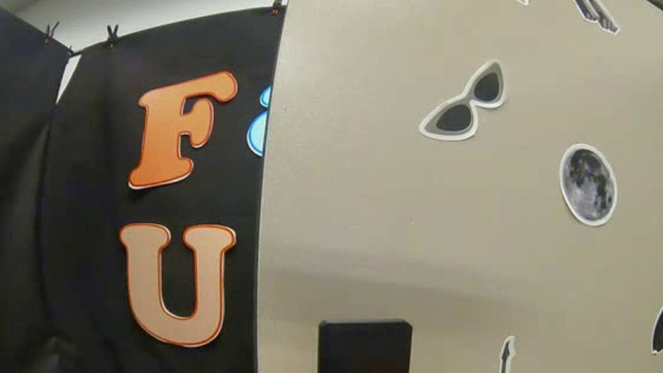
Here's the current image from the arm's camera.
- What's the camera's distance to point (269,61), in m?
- 0.882 m
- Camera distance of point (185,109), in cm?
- 86.4 cm
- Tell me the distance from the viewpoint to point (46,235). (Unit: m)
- 0.791 m
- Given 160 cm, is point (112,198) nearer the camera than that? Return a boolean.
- true
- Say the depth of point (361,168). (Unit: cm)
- 18.4 cm
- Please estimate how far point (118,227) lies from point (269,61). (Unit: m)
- 0.557 m
